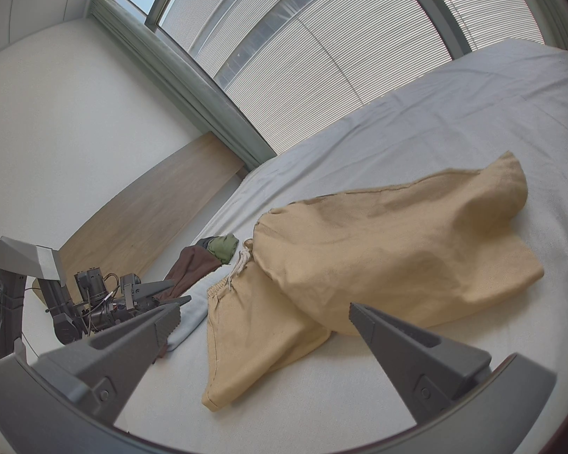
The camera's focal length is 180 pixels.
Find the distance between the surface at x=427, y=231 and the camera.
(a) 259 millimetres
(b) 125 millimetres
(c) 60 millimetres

(b) 125 millimetres

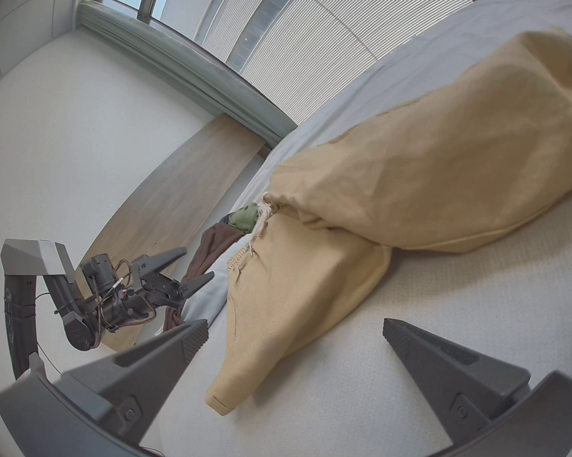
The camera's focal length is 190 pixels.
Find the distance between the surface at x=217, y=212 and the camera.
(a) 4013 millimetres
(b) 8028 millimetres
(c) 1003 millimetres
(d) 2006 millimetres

(c) 1003 millimetres

